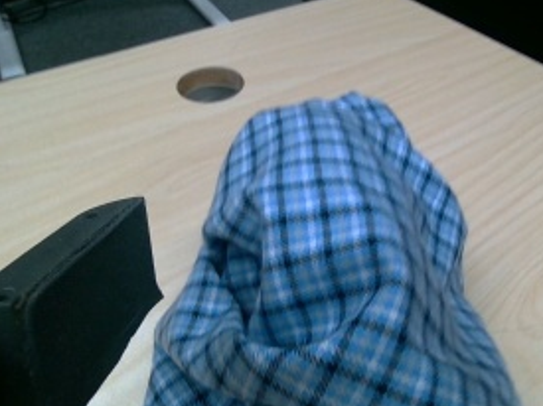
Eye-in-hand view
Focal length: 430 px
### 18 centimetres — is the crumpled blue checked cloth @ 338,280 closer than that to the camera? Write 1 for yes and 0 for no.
1

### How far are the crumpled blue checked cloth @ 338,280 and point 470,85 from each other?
roughly 28.3 centimetres

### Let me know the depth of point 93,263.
roughly 7.7 centimetres

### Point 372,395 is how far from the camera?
roughly 8.7 centimetres

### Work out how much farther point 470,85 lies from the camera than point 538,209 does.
roughly 8.9 centimetres

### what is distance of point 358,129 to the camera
roughly 14.7 centimetres

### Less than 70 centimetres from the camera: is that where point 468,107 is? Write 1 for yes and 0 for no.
1

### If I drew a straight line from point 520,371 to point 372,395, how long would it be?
roughly 12.5 centimetres

